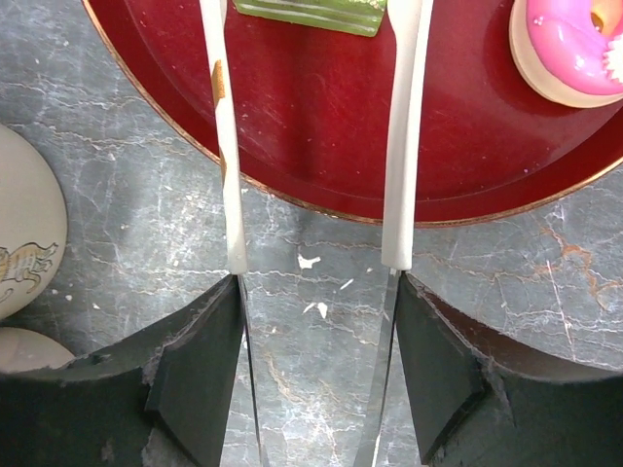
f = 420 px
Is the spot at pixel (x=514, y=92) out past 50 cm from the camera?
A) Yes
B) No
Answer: B) No
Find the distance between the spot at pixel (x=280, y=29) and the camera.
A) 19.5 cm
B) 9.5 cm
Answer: A) 19.5 cm
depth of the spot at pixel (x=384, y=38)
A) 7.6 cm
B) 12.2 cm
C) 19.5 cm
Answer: C) 19.5 cm
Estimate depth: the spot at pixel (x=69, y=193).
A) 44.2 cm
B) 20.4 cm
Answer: B) 20.4 cm
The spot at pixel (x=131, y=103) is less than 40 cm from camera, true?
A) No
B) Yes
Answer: B) Yes
